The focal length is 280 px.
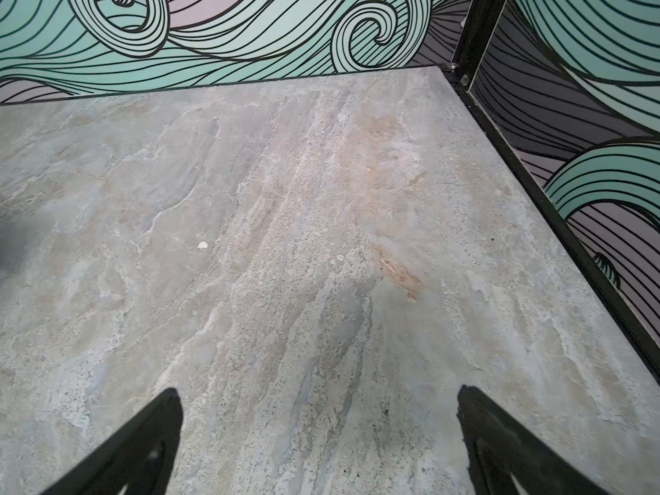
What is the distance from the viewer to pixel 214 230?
248 millimetres

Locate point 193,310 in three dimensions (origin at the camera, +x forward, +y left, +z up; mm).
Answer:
(211, 106, -46)

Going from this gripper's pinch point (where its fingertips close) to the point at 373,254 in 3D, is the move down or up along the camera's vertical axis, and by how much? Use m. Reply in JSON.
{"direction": "up", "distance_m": 0.044}

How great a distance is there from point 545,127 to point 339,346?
342 millimetres

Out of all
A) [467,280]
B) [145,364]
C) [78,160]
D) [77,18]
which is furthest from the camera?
[77,18]

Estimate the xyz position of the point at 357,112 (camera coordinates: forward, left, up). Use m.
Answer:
(0.347, -0.033, 0.158)

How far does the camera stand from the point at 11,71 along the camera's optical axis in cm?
36.0

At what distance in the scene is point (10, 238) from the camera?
24.1cm

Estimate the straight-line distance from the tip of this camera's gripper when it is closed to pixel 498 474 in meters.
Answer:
0.055

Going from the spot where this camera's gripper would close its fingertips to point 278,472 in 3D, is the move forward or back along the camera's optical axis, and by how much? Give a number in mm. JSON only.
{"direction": "forward", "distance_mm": 69}

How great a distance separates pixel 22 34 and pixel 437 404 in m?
0.598

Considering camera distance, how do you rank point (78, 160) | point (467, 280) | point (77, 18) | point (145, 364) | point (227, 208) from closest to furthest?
point (145, 364) → point (467, 280) → point (227, 208) → point (78, 160) → point (77, 18)

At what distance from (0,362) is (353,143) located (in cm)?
34.5

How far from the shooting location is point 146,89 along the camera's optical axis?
0.403 meters

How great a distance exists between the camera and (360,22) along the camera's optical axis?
15.34 inches

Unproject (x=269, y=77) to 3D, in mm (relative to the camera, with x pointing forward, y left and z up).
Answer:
(421, 94, 245)

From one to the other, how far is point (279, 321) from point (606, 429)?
216mm

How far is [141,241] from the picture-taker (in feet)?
0.789

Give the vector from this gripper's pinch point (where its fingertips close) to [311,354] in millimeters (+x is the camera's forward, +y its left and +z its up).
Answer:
(103, 8, -21)

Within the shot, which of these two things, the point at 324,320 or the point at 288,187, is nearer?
the point at 324,320

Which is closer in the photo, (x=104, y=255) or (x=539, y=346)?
(x=539, y=346)

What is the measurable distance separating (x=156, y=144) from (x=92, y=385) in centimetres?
24.0

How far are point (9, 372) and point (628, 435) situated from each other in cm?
40.8

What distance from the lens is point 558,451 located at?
0.174 metres

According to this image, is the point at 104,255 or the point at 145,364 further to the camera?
the point at 104,255

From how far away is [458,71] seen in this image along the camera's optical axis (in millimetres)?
432

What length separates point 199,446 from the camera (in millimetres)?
168
